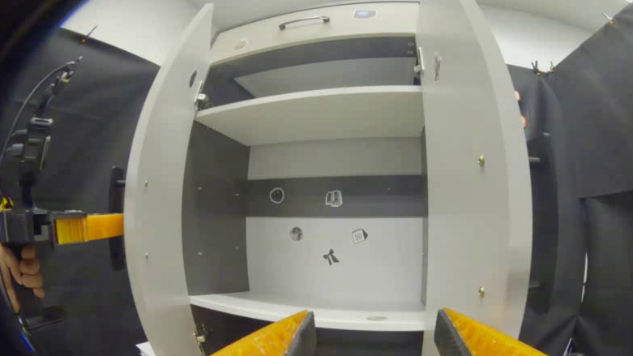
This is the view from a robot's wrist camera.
[request] what's the real distance pixel x=323, y=122 to the shoe cabinet at x=328, y=159
[reply] 13.8 centimeters
[request] So how far away from us is the shoe cabinet at x=328, y=159 in this picture?
[reply] 66.3 centimeters
[request] Quick one: how much further out is pixel x=323, y=122 than pixel x=442, y=26?
[reply] 35.5 centimeters
[request] How far away does pixel x=526, y=271 sit from the point where this was shot?
[reply] 8.9 centimeters
[request] depth from camera for pixel x=237, y=203
[reply] 66.8 centimeters
[request] From this vantage point, how far off is pixel x=498, y=53?
[reply] 11.4 centimeters
[request] 80 centimeters: is pixel x=199, y=236 farther than that from the camera? Yes or no?
[reply] no
